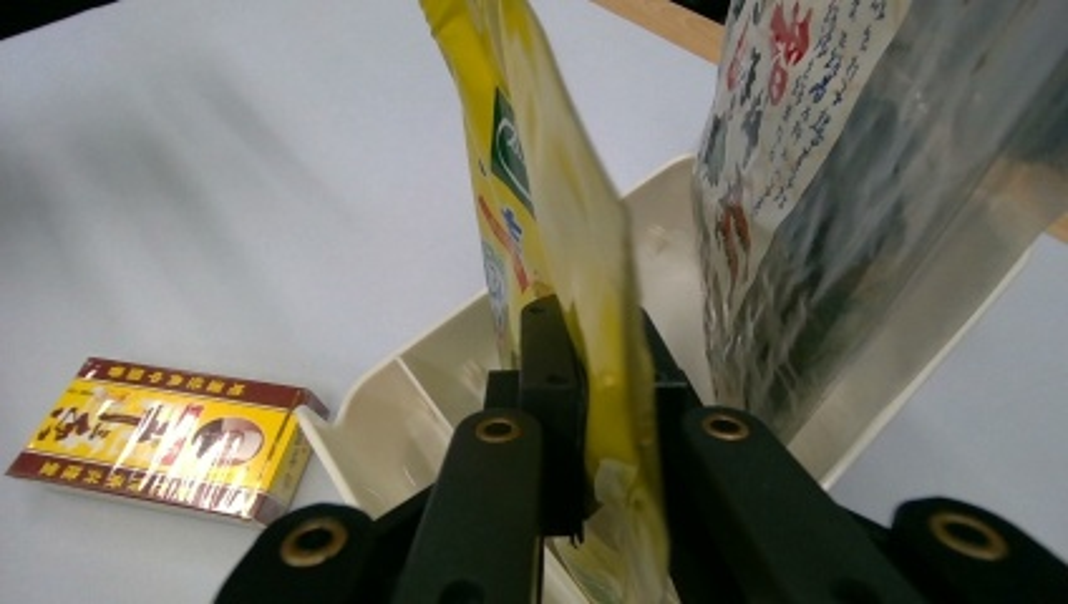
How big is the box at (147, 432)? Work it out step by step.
Actual span ≈ 12.2 cm
Edges: (49, 414), (304, 461)
Apparent span = √((304 - 49)² + (461 - 414)²) = 259 px
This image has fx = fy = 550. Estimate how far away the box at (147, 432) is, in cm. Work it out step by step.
Depth = focal length × actual span / apparent span = 550 × 12.2 / 259 = 25.9 cm
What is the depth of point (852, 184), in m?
0.105
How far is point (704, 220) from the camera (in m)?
0.211
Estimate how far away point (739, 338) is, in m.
0.164
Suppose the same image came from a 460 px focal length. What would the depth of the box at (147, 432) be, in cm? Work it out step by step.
Depth = focal length × actual span / apparent span = 460 × 12.2 / 259 = 21.7 cm
